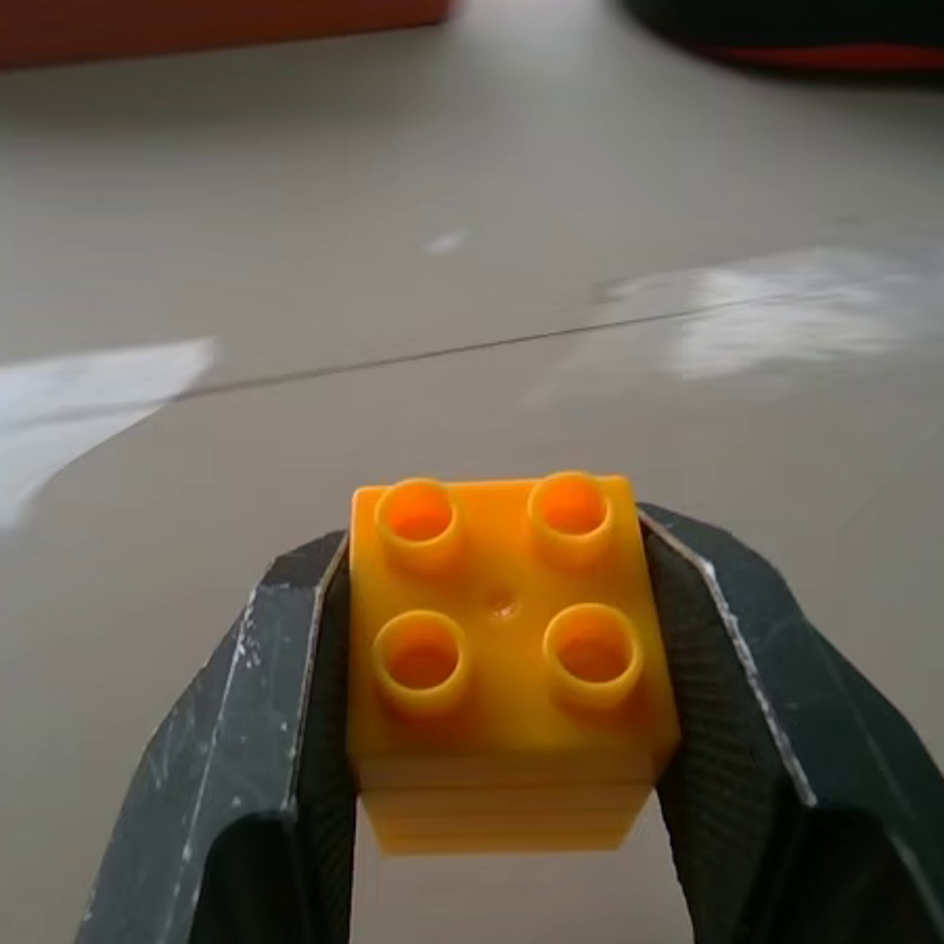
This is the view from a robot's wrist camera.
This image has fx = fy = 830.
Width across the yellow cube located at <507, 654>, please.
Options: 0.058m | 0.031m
0.031m
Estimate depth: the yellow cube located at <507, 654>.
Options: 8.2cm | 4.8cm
8.2cm
